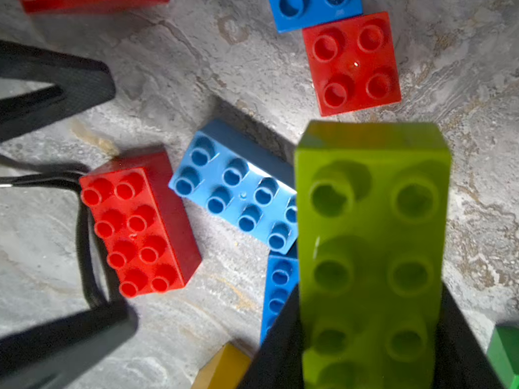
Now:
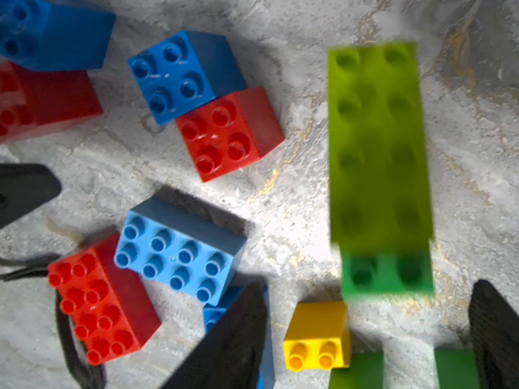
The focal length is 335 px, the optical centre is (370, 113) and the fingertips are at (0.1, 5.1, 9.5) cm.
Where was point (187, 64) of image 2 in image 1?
out of view
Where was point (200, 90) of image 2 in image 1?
out of view
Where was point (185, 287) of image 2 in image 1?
[254, 229]
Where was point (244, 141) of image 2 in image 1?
[389, 75]
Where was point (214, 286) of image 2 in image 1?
[288, 233]
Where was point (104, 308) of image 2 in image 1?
[146, 237]
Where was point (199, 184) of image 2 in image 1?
[281, 114]
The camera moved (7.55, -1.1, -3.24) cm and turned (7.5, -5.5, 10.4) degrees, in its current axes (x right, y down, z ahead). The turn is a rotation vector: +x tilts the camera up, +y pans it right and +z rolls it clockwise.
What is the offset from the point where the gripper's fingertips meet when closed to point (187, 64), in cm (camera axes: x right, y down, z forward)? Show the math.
In image 1: out of view, so can't triangulate
Depth by eye: about 15.2 cm
Right of the camera = (x - centre x) * depth / focal length = (187 - 370) * 15.2 / 335 = -8.3 cm
Down from the camera = (y - centre y) * depth / focal length = (64 - 113) * 15.2 / 335 = -2.2 cm
Offset = (right, down, depth) - fingertips = (-8.3, -2.2, 15.2) - (0.1, 5.1, 9.5) = (-8.4, -7.3, 5.7) cm
Would closing now pinch that exact spot? no
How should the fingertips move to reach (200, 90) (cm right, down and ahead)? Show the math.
In image 1: out of view, so can't triangulate
Depth by eye: about 15.2 cm
Right of the camera = (x - centre x) * depth / focal length = (200 - 370) * 15.2 / 335 = -7.7 cm
Down from the camera = (y - centre y) * depth / focal length = (90 - 113) * 15.2 / 335 = -1.0 cm
Offset = (right, down, depth) - fingertips = (-7.7, -1.0, 15.2) - (0.1, 5.1, 9.5) = (-7.8, -6.1, 5.7) cm
Would closing now pinch that exact spot? no
